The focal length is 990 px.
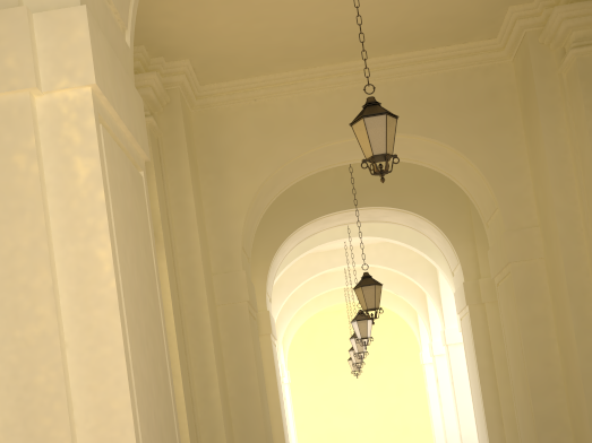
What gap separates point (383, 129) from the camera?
33.2ft

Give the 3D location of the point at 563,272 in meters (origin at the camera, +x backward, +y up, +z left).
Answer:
(-12.55, -0.66, -3.34)

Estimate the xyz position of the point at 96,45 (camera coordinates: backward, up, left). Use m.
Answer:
(-5.45, 0.92, 1.06)

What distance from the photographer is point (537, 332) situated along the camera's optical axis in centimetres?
1330

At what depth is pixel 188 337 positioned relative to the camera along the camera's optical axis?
12.5 m

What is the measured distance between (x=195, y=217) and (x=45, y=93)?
759 centimetres

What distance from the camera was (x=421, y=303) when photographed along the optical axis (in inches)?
1215

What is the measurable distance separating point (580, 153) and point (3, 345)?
9.14m

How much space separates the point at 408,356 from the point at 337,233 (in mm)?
17221

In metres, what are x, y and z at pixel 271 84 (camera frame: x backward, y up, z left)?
(-14.05, 1.86, 0.35)

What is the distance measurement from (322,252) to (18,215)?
73.9 ft

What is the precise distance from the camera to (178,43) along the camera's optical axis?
12548mm

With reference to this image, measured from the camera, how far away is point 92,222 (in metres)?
5.12

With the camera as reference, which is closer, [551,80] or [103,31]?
[103,31]

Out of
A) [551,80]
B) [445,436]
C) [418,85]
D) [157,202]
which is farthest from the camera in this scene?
[445,436]

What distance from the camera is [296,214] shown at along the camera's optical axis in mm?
18422

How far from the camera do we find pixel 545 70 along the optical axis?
13.0 meters

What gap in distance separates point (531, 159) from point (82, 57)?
9366 mm

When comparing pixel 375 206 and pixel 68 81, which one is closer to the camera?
pixel 68 81

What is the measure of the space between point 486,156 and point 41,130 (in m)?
9.46

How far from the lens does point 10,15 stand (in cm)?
523

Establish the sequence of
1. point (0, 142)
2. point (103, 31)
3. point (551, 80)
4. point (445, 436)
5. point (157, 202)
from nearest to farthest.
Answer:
point (0, 142) < point (103, 31) < point (157, 202) < point (551, 80) < point (445, 436)

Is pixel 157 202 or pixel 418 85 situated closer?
pixel 157 202
